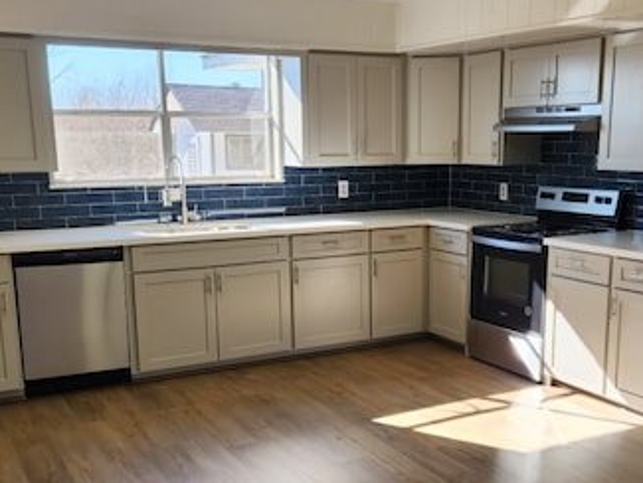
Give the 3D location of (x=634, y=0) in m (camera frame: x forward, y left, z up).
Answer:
(3.94, -1.50, 1.14)

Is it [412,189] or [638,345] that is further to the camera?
[412,189]

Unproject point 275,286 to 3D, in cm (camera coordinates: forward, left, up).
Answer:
(532, 29, -29)

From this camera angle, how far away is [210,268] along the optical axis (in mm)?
5101

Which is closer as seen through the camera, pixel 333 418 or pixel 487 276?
pixel 333 418

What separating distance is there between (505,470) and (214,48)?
10.8 feet

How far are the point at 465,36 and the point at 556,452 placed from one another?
267 cm

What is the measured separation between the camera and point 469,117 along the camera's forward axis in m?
5.71

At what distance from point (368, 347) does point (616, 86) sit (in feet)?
7.83

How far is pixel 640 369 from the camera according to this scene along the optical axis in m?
4.07

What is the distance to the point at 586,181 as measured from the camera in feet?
17.1

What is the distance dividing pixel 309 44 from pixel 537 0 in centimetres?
163

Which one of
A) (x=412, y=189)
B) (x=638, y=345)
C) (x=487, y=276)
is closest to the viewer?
(x=638, y=345)

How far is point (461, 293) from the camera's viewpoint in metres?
5.47

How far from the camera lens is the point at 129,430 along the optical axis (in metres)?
4.21

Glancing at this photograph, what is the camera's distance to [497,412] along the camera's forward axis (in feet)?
14.2

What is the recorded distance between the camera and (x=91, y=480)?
3611 mm

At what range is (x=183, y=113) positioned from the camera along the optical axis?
5.53 meters

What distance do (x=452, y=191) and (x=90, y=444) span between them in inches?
143

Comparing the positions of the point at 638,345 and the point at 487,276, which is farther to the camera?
the point at 487,276

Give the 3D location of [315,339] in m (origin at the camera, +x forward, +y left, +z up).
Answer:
(5.50, 0.04, -0.67)

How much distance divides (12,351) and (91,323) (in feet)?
1.47

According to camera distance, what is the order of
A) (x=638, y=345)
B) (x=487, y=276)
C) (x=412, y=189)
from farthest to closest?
(x=412, y=189)
(x=487, y=276)
(x=638, y=345)
